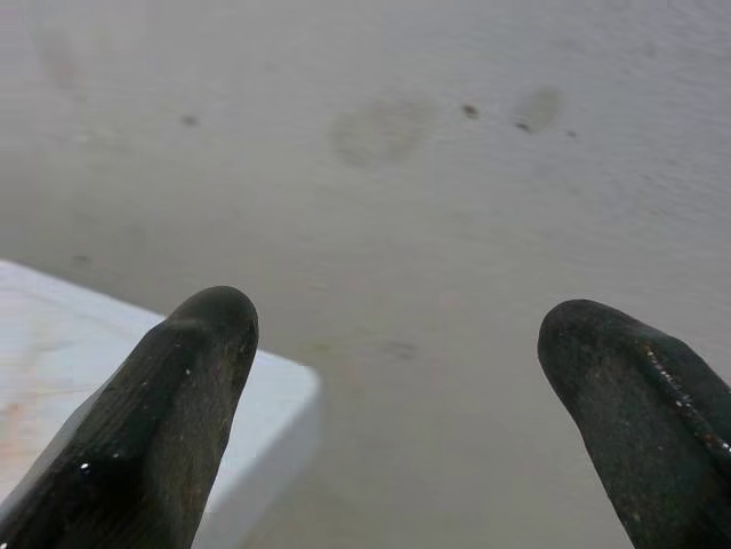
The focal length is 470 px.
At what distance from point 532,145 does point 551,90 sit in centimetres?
3.1

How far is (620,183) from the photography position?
0.258 meters

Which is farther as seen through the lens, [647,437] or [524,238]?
[524,238]

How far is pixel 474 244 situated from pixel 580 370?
8.83 inches

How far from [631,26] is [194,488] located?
0.274 metres

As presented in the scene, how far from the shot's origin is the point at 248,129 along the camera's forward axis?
35.3cm

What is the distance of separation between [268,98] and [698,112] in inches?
10.40

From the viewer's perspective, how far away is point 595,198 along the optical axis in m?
0.265

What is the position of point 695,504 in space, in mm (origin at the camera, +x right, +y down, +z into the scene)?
(42, 30, 61)

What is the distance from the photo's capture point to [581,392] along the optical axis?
0.087 meters

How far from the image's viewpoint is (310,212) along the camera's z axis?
0.355m

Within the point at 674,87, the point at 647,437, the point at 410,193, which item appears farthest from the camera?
the point at 410,193

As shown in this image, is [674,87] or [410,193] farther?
[410,193]

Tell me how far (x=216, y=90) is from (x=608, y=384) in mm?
356

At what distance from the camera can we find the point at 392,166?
313 mm

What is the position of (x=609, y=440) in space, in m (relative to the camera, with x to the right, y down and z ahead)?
(0.040, 0.028, 0.079)

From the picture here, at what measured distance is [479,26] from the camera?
261 millimetres

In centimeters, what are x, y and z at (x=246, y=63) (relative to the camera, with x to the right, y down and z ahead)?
(-9.2, -15.2, 33.4)

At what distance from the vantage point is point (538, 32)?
250mm

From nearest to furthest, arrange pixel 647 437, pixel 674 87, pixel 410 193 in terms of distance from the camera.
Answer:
1. pixel 647 437
2. pixel 674 87
3. pixel 410 193

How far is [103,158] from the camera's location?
1.446ft

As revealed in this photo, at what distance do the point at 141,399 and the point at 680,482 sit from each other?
7.3 cm
